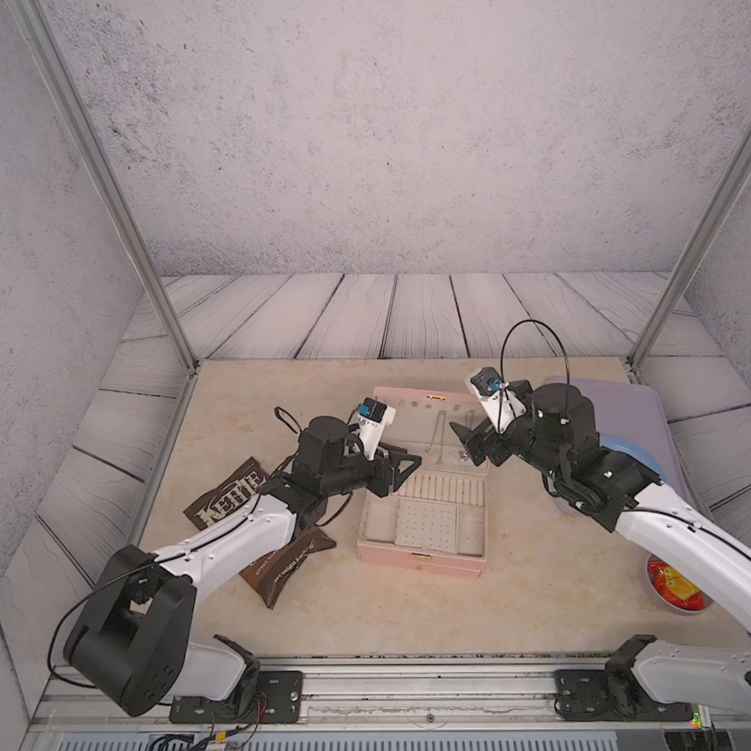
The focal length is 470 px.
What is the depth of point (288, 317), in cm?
116.6
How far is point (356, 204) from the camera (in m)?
0.962
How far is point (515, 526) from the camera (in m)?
0.935
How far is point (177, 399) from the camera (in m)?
1.216
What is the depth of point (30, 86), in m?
0.734
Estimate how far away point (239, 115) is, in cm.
83.4
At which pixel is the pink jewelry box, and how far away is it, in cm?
(434, 518), 87.3 cm
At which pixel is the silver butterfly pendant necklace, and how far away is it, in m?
(441, 418), 0.875 m
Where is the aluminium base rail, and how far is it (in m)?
(340, 697), 0.757 m
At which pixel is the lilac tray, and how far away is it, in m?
(621, 408), 1.125 m
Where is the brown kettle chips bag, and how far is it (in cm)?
(268, 577), 83.7 cm
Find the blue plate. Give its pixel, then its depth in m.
(638, 455), 1.018 m
